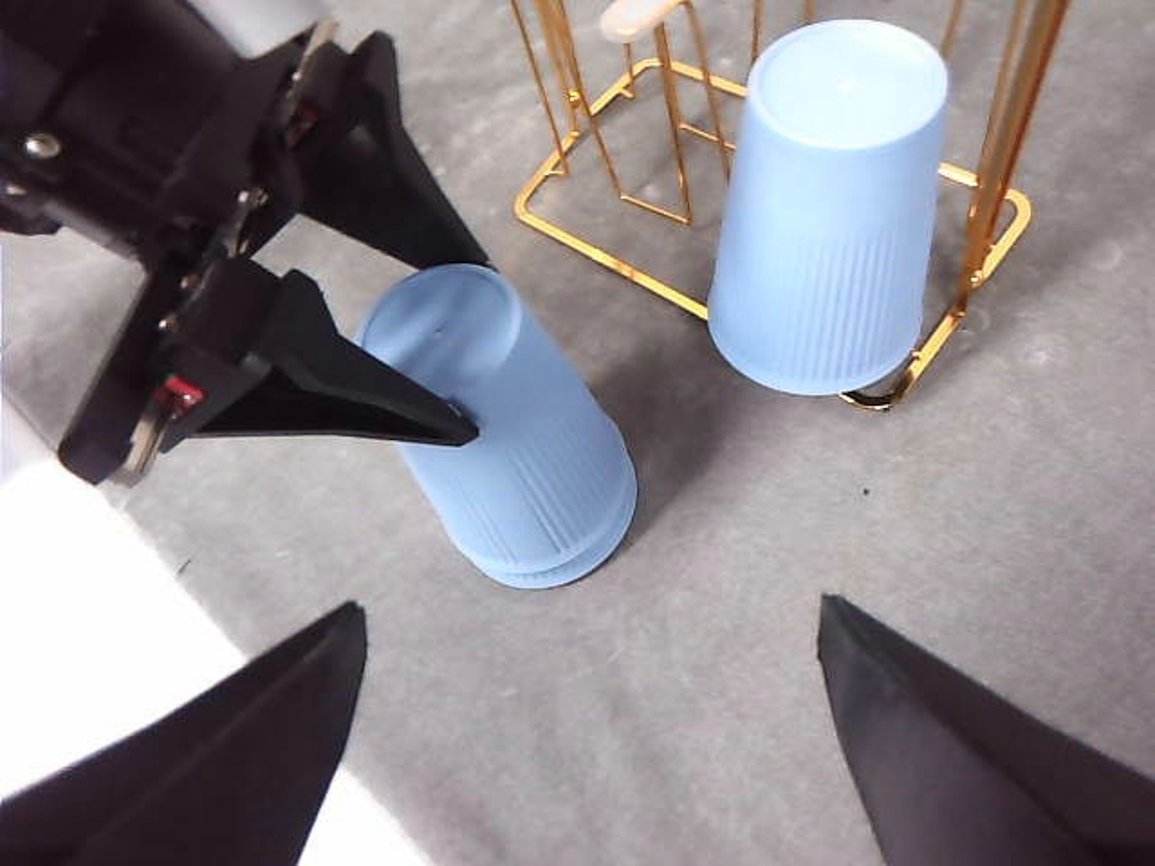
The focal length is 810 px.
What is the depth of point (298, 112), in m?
0.219
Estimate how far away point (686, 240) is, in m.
0.409
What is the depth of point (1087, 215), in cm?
36.2
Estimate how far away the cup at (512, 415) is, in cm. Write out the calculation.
Real size ≈ 6.6 cm
Endpoints: (414, 474), (579, 377)
Size in the image = √((579 − 414)² + (474 − 377)²) = 191 px
Depth = focal length × real size ÷ size in the image = 810 × 6.6 ÷ 191 = 28.0 cm
